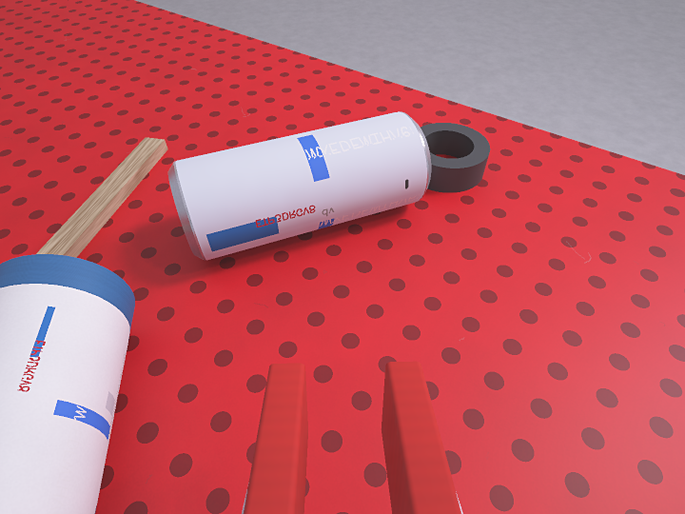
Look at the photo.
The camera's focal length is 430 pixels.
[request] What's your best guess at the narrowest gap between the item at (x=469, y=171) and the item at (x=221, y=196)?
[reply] 0.008 m
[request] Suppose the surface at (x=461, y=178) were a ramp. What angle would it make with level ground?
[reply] 90°
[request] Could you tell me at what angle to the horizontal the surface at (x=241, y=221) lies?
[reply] 74°
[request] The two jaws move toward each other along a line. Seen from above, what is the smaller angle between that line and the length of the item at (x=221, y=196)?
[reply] 20°
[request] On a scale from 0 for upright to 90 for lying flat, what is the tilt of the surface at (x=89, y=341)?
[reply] 30°
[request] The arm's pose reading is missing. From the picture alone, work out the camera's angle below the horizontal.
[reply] 48°
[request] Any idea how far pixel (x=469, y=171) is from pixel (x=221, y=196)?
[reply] 0.150 m
